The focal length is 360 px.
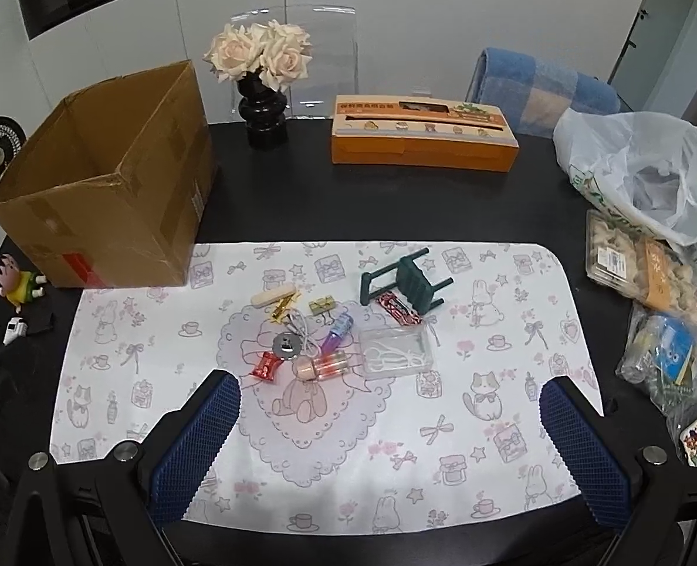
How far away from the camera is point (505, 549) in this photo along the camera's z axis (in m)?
0.307

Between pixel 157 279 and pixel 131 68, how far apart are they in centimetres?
129.2

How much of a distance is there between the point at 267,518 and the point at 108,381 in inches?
11.16

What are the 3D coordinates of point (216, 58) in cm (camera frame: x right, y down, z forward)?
(-22.8, -36.2, 48.2)

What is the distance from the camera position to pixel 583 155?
57.0 cm

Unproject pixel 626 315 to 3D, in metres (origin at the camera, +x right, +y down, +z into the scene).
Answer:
(0.448, 0.058, 0.460)

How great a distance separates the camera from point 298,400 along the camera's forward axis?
0.412 metres

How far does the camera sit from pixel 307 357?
441 millimetres

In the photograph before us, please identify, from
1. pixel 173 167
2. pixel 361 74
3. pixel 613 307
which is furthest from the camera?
pixel 361 74

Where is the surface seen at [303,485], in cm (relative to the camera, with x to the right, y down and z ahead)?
(-5.6, 22.7, 36.0)

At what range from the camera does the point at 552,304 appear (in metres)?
0.475

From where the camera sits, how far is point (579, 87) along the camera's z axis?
70.1 centimetres

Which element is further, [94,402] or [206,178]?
[206,178]

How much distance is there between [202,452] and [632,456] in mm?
117

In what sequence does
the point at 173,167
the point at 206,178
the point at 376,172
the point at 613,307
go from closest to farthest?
the point at 173,167 < the point at 613,307 < the point at 206,178 < the point at 376,172

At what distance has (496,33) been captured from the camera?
1077 mm

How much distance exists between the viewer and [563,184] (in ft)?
2.014

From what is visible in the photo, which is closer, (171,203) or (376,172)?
(171,203)

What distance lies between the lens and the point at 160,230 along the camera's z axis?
40.8 cm

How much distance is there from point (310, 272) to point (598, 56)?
1.597 meters

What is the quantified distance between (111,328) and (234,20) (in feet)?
3.296

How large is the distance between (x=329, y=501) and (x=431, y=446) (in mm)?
134

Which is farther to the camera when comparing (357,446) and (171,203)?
(171,203)
